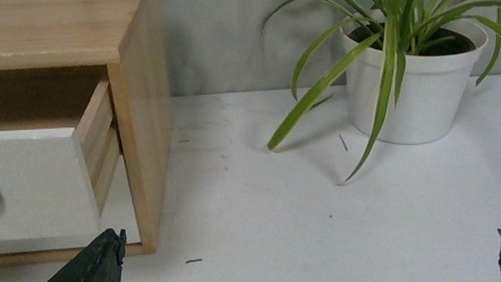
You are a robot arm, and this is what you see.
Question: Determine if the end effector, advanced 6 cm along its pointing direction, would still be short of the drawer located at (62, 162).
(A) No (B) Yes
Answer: (B) Yes

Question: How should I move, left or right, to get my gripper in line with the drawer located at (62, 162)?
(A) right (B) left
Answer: (B) left

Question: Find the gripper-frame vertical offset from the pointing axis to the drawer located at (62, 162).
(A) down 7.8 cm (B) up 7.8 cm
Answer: (A) down 7.8 cm

